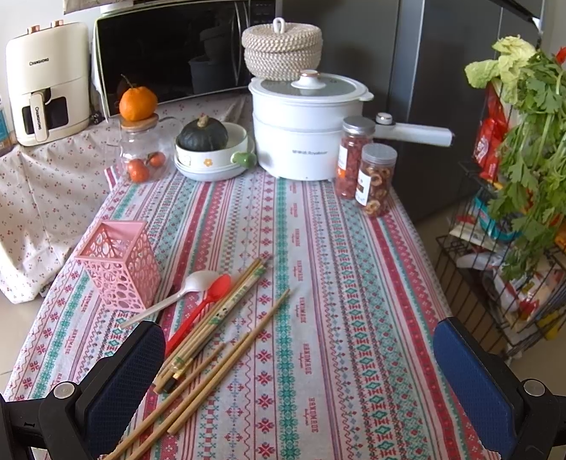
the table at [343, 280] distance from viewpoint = 44.1 centimeters.
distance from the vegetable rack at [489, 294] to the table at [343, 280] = 32.2 centimeters.
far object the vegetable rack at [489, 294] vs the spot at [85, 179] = The spot at [85, 179].
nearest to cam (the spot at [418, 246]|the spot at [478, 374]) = The spot at [478, 374].
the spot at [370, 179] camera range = 50.8 centimeters.
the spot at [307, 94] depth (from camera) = 55.5 centimeters.
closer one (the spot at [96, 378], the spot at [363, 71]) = The spot at [96, 378].
